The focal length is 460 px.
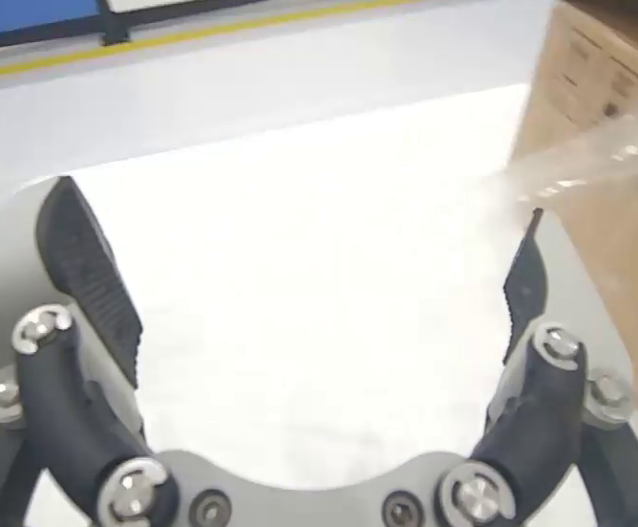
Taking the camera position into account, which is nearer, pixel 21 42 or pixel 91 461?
pixel 91 461

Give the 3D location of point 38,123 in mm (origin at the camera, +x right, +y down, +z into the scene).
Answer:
(-1054, -514, 1602)

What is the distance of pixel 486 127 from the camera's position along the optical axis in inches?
17.00

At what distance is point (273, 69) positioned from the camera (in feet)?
5.926

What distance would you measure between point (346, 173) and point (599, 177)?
0.199 meters

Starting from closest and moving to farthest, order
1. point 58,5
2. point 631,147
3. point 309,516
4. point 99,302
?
point 309,516
point 99,302
point 631,147
point 58,5

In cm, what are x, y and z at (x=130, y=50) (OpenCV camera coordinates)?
(-87.3, -97.6, 194.9)

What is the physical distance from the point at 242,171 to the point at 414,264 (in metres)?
0.176

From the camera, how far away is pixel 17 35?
1.901 m

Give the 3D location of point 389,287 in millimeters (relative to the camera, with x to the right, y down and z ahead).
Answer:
(49, 16, 326)

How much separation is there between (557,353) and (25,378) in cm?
9.4

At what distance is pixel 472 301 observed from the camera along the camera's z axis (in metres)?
0.317

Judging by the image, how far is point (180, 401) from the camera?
0.931ft

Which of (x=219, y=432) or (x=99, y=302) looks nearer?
(x=99, y=302)

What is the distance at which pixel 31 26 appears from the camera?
6.206 ft

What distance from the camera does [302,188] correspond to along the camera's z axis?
39.0 centimetres

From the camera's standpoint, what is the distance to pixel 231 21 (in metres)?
2.100

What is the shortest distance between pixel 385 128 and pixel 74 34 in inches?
86.01

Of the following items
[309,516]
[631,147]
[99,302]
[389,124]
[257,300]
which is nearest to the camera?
[309,516]

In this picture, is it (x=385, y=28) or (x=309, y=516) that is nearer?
(x=309, y=516)

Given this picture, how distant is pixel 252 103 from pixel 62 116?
0.733m

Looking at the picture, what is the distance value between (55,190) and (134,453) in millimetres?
59

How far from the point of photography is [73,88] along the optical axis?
5.775 feet
